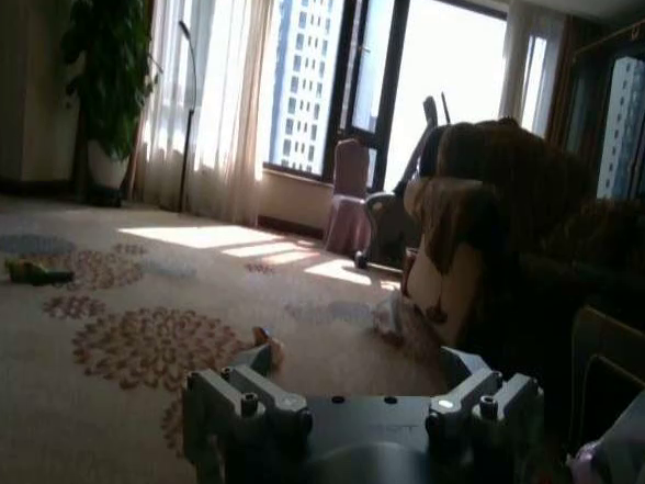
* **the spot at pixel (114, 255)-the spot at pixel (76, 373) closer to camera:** The spot at pixel (76, 373)
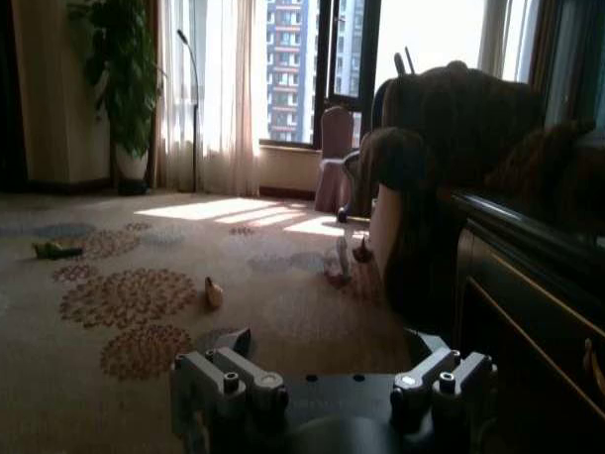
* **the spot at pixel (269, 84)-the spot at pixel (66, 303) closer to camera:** The spot at pixel (66, 303)
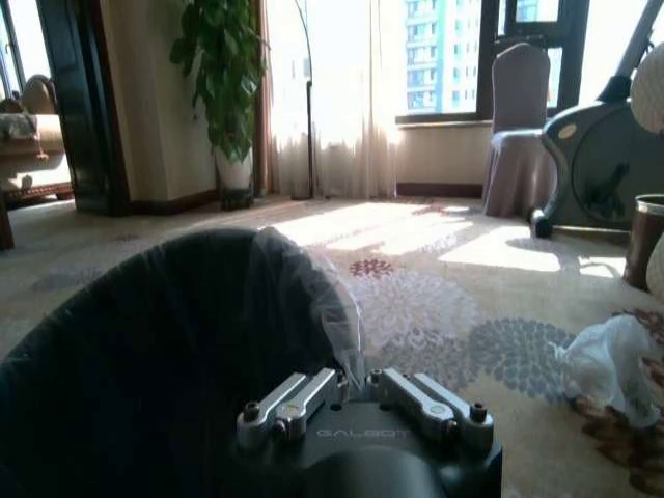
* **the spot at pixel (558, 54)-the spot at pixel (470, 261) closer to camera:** The spot at pixel (470, 261)
